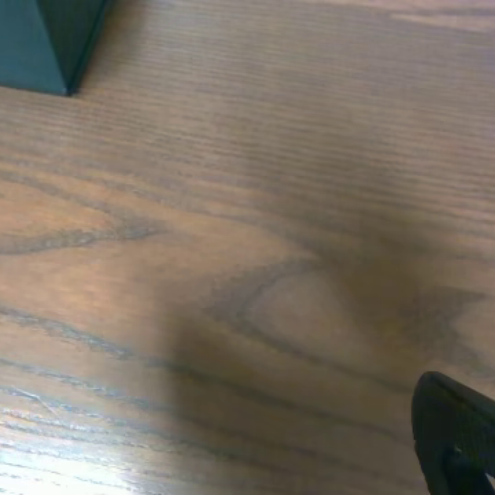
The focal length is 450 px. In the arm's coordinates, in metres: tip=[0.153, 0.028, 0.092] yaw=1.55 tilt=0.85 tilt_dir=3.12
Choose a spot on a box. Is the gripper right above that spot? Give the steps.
Box: at (17, 43)
Where the gripper would land: (187, 428)
Offset right in the image ≈ -0.088 m
Offset up in the image ≈ 0.179 m
Image right, in the arm's axes = (cos(yaw), sin(yaw)) = (cos(1.55), sin(1.55)) = (0.021, 1.000)
Image up, in the arm's axes = (-sin(yaw), cos(yaw)) = (-1.000, 0.021)
Move = offset right × image right + offset up × image up = -0.088 × (0.021, 1.000) + 0.179 × (-1.000, 0.021) = (-0.181, -0.084) m
Goal = tip + move = (0.153, 0.028) + (-0.181, -0.084) = (-0.028, -0.056) m
Length of the move = √((-0.181)² + (-0.084)²) = 0.200 m
Lined up (within 0.02 m)? 0.200 ≥ 0.02, so no
